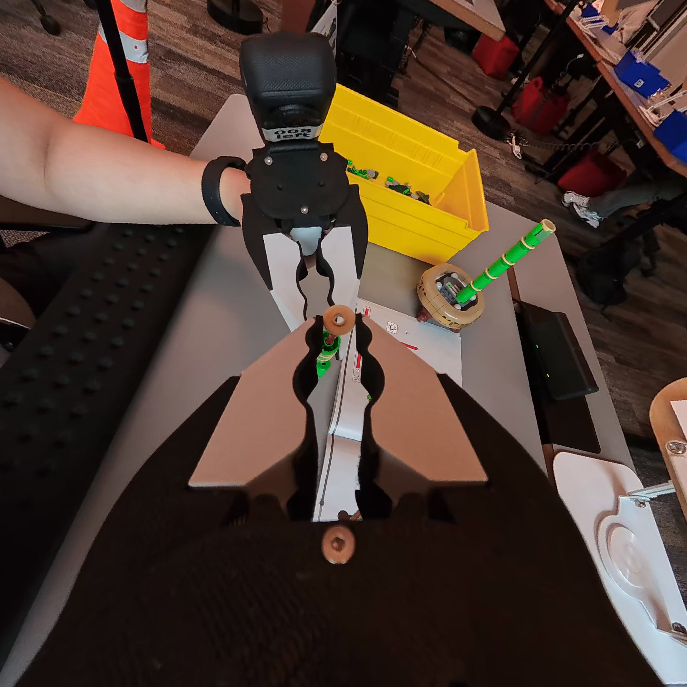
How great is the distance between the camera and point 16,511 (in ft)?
0.662

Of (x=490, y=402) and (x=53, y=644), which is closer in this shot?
(x=53, y=644)

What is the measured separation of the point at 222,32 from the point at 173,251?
2.640 metres

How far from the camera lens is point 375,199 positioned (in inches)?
15.52

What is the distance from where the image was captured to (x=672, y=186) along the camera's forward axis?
1.812m

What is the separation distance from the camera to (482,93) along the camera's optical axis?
10.080 ft

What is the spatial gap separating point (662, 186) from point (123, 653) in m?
3.064

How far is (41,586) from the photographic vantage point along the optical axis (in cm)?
20.4

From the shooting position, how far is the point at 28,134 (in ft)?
0.900

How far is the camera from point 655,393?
5.749 feet

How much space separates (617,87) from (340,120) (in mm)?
2469

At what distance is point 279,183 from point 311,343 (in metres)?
0.152

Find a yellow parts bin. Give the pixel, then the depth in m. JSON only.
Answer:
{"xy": [401, 178], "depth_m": 0.558}

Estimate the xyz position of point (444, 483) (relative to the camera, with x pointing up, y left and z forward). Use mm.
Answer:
(-31, -22, 64)

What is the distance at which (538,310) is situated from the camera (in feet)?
1.747

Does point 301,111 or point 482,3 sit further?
point 482,3

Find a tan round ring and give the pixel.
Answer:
(339,320)

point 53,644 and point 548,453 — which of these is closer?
point 53,644

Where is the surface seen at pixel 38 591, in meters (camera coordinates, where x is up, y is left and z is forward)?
(-0.174, 0.215, 0.203)

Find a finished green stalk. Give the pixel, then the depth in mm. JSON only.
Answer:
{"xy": [505, 260], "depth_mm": 326}
